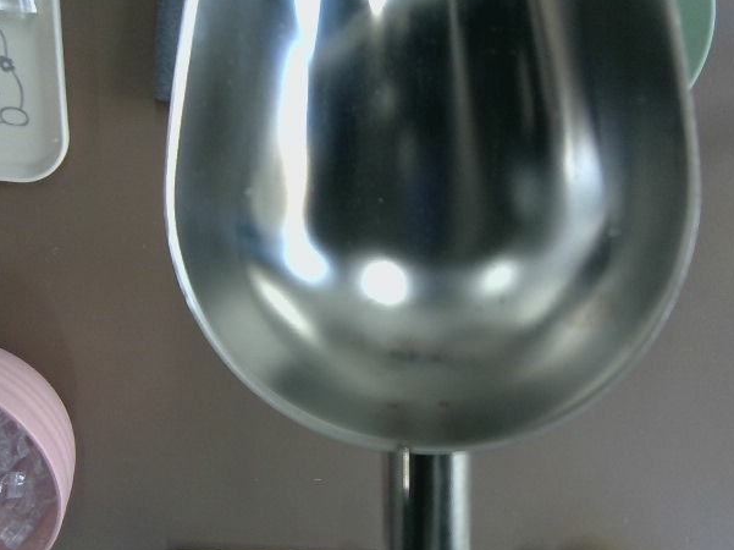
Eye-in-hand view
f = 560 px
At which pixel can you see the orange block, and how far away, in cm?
not found
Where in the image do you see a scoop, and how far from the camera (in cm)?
(429, 196), 10.3 centimeters
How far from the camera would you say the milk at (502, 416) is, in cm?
not visible
